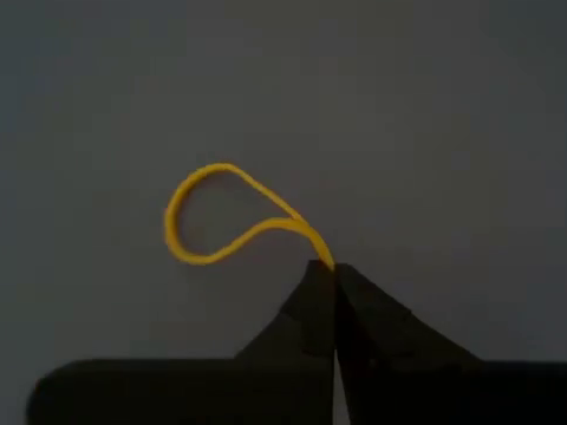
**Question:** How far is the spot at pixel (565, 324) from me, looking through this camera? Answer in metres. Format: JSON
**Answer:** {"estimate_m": 0.125}

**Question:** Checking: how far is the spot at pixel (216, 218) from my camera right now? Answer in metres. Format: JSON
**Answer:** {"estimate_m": 0.138}

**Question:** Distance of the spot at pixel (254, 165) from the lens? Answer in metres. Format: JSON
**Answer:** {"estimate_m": 0.139}

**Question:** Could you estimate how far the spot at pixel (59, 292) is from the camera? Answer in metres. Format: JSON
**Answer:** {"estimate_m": 0.140}

